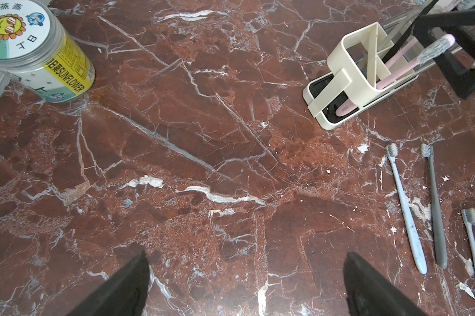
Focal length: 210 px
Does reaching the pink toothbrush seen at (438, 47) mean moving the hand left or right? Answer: right
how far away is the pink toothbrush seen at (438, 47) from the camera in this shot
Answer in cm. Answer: 18.3 cm
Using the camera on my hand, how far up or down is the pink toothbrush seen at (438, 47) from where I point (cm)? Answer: up by 8.1 cm
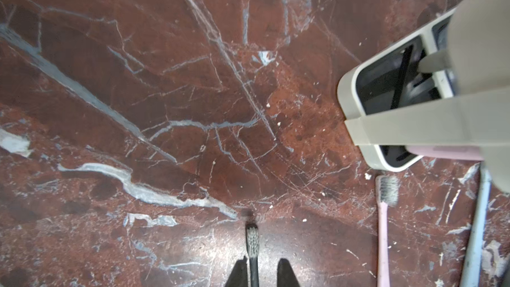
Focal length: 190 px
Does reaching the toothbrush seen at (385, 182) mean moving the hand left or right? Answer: right
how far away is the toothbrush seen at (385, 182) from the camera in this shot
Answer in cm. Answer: 15.2 cm
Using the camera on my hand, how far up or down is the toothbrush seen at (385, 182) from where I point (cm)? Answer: up by 0.6 cm
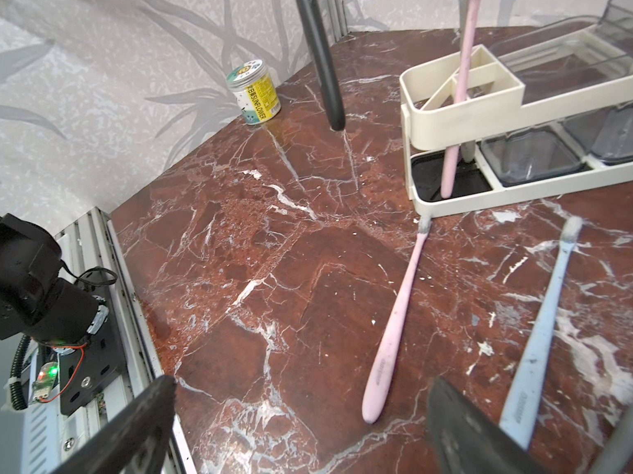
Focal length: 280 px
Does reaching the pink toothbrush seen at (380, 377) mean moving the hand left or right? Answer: right
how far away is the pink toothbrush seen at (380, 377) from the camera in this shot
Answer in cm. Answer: 20.9 cm
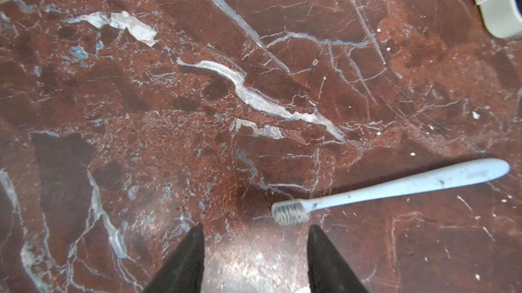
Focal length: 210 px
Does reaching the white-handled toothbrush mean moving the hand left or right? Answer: right
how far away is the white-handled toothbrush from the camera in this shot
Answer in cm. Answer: 15.6 cm
